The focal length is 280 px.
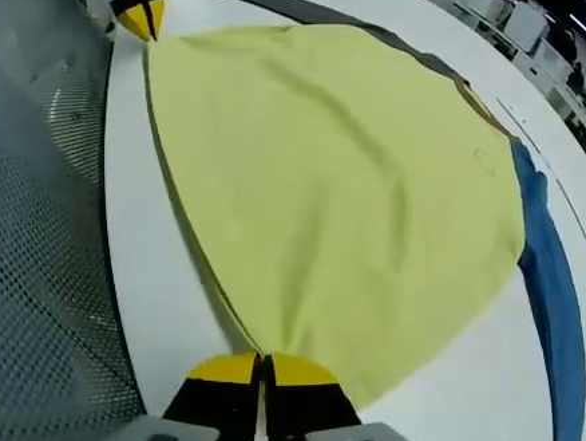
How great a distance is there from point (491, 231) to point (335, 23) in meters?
0.35

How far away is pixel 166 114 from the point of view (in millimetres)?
186

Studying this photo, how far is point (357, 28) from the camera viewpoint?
12.24 inches

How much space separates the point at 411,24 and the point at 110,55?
55.3 centimetres

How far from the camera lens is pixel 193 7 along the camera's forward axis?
0.31 meters

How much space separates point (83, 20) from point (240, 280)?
345 millimetres

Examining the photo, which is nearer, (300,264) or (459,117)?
(300,264)

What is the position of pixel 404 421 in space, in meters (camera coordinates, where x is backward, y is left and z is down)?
(-0.118, -0.066, 0.109)

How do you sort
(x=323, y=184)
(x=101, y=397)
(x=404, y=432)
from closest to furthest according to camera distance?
(x=101, y=397) < (x=404, y=432) < (x=323, y=184)

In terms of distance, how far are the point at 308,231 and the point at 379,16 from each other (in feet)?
1.65

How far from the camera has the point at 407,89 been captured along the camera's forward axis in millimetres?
258

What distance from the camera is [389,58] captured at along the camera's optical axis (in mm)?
289

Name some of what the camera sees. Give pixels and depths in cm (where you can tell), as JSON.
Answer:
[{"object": "blue strip", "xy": [557, 306]}, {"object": "garment", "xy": [336, 184], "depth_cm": 17.7}]

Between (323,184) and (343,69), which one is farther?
(343,69)

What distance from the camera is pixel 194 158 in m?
0.17

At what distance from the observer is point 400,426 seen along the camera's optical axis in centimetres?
11.7

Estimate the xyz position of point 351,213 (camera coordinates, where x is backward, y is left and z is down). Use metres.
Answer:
(-0.169, -0.035, -0.004)

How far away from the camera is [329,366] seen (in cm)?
12.7
